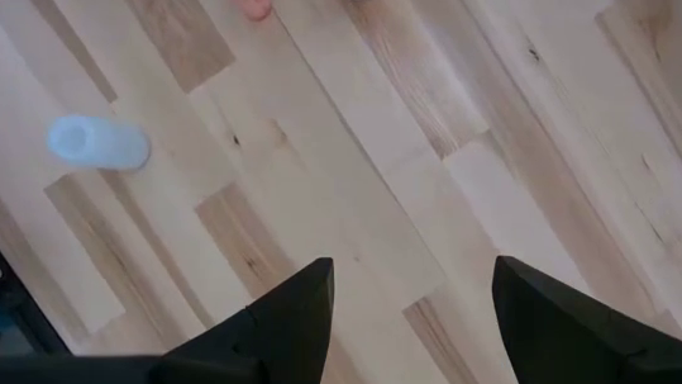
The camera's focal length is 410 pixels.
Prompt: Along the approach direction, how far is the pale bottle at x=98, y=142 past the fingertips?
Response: 15.3 centimetres

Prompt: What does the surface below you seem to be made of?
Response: It seems to be made of wood, or something with a wood-look finish.

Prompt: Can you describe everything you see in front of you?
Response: I'm looking down at a light surface of wood planks in mixed pale and tan tones, with a pale blue-white cylinder lying on the left side. My two dark gripper fingers reach in from the bottom, and a dark object shows at the lower left edge. At the top edge there is a small bit of what looks like skin, perhaps a fingertip or toe.

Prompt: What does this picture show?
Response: It shows a pale blue-white cylindrical object on a light wood-plank surface, seen from above with two black gripper fingers at the bottom.

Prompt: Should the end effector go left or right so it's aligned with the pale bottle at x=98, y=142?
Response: left

